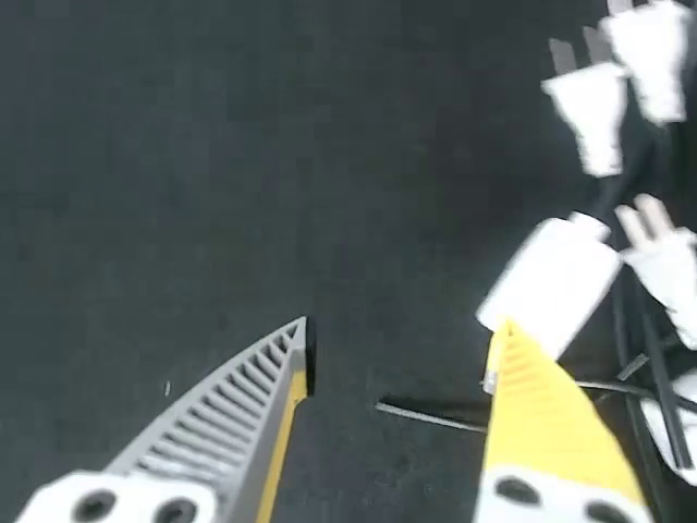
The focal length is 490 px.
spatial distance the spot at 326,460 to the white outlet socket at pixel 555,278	4.9 inches
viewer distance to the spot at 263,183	8.6 inches
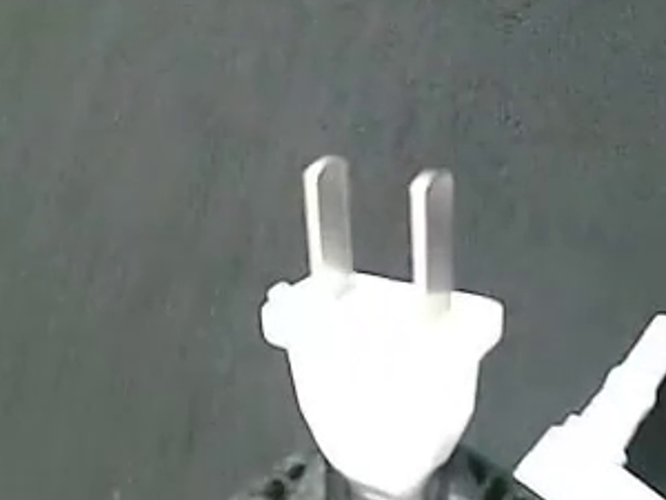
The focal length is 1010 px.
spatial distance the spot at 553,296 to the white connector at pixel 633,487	2.3 inches
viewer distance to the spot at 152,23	12.4 inches
